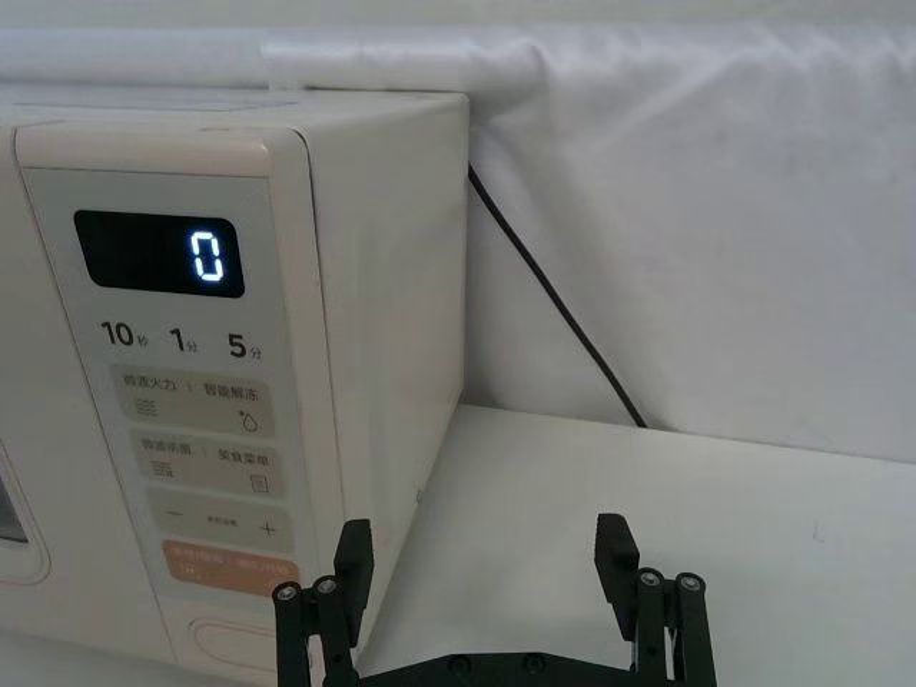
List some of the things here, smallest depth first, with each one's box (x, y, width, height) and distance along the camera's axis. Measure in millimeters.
white microwave oven: [0, 86, 468, 598], 172 mm
white cloth: [0, 26, 916, 435], 386 mm
black power cord: [468, 166, 179, 262], 436 mm

